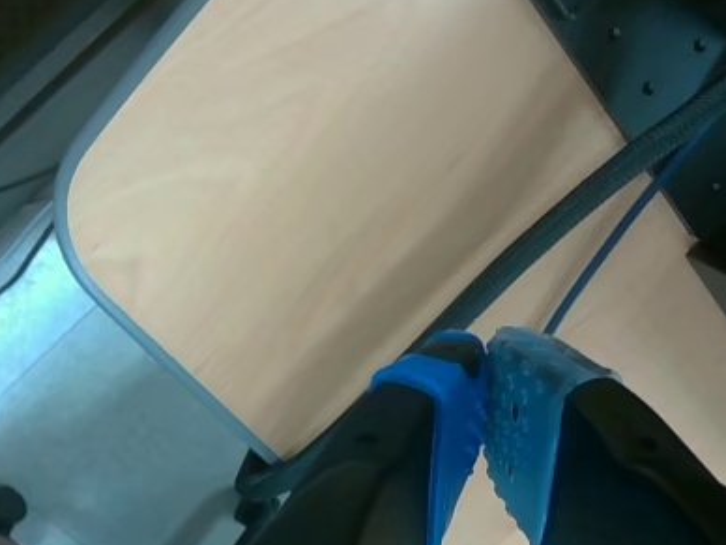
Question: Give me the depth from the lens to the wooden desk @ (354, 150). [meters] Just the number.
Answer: 0.346

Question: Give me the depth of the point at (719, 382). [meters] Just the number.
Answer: 0.387

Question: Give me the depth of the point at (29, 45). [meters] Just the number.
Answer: 0.503

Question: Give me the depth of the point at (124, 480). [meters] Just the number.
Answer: 1.166

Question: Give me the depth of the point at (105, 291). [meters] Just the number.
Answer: 0.355

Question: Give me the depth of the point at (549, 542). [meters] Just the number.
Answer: 0.104

